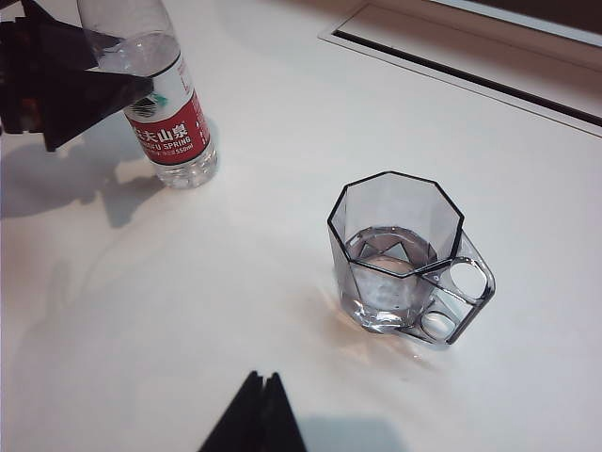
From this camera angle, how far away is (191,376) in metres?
0.32

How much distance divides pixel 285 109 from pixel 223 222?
6.69 inches

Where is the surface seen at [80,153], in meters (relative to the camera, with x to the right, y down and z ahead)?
(-0.248, -0.078, 0.471)

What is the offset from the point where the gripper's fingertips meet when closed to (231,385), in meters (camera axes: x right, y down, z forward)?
(-0.045, 0.079, 0.214)

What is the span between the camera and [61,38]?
29.3 cm

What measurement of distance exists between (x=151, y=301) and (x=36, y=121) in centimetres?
15.8

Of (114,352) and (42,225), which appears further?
(42,225)

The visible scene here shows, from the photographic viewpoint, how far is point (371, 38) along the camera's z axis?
570 millimetres

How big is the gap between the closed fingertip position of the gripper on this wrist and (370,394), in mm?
226

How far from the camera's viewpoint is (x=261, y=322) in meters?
0.34

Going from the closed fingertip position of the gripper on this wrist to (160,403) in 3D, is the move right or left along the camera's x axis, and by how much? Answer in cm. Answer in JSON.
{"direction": "left", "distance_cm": 9.5}

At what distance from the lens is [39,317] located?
353mm

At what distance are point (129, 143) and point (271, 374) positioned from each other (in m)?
0.31

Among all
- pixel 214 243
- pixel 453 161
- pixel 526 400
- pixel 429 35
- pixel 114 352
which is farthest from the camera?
pixel 429 35

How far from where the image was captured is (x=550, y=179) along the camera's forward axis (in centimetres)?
40.6

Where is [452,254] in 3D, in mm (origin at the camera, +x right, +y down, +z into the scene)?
(85, 17, 247)

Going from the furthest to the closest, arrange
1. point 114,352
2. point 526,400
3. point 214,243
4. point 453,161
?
point 453,161 > point 214,243 > point 114,352 > point 526,400

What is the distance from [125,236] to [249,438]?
0.35 meters

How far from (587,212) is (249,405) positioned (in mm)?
395

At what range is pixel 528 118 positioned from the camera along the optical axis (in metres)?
0.46

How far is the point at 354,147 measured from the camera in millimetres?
449

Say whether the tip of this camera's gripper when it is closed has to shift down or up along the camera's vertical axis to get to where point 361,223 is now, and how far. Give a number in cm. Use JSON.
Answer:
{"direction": "up", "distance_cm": 3.8}

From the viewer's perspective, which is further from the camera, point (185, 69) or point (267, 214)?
point (267, 214)

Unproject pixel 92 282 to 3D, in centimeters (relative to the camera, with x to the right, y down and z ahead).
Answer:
(-18.4, 4.9, 37.1)

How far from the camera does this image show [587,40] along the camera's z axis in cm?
52.5

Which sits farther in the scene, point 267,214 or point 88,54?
point 267,214

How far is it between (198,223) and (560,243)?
0.32 meters
